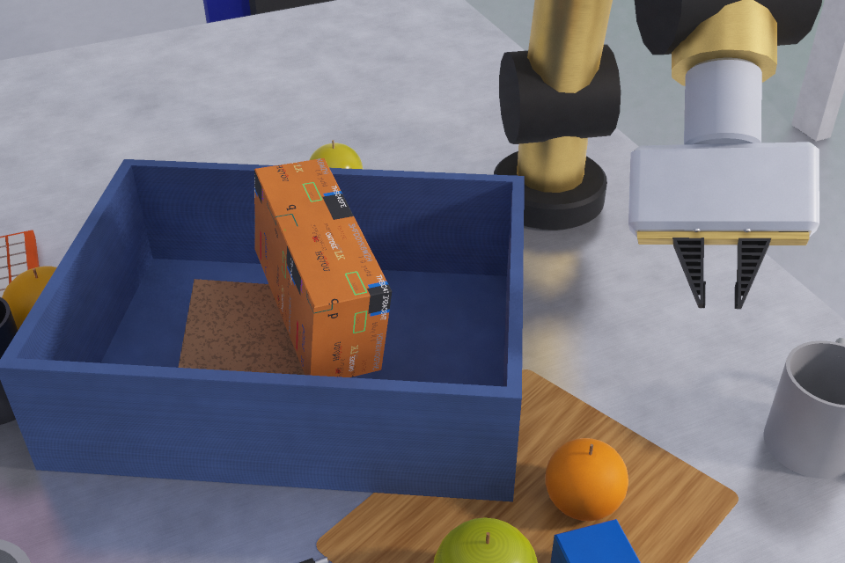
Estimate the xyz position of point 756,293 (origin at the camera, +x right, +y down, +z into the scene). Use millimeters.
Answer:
(342, 12, 986)

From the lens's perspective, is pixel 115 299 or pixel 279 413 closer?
pixel 279 413

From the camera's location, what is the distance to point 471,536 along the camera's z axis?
26.54 inches

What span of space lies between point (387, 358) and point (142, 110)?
59.5 cm

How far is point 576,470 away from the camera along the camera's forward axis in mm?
735

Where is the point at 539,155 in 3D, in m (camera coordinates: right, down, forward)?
(0.126, -0.137, 1.044)

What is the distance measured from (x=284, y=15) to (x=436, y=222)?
703 mm

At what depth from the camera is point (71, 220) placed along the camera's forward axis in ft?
3.587

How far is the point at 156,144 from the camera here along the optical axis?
1.221 meters

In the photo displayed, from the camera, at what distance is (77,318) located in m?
0.850

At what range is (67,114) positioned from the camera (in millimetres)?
1282

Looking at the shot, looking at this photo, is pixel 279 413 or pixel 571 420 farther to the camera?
pixel 571 420

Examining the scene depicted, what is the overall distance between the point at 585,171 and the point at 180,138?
0.516 m

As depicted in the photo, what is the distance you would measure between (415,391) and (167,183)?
1.312 feet

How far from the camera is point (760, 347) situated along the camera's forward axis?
922mm

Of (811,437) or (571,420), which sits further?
(571,420)

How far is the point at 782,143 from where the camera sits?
26.74 inches
